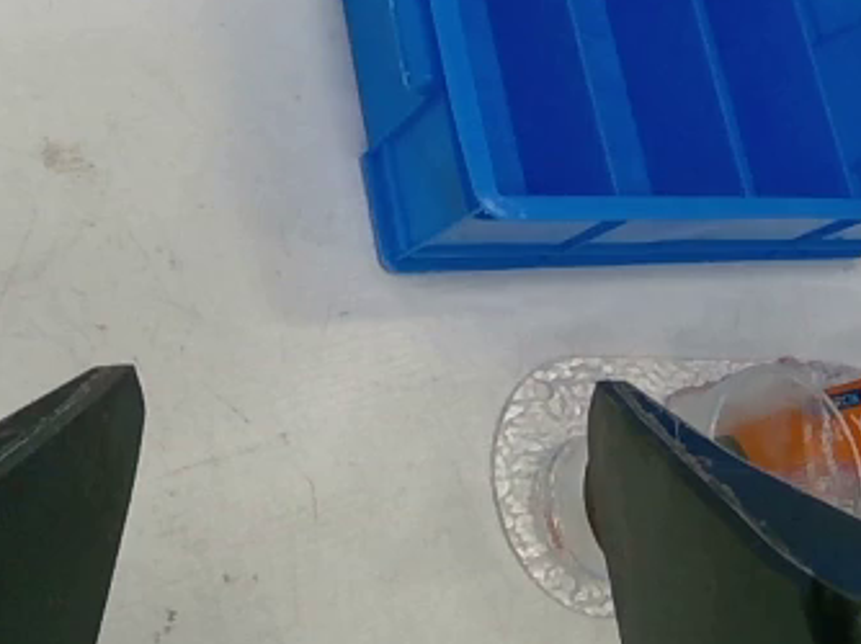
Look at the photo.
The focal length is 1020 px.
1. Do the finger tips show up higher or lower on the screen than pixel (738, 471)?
higher
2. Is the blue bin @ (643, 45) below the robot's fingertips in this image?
no
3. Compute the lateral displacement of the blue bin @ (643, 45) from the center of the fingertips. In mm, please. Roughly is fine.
129 mm to the right
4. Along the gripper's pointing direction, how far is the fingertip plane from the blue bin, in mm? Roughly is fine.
349 mm
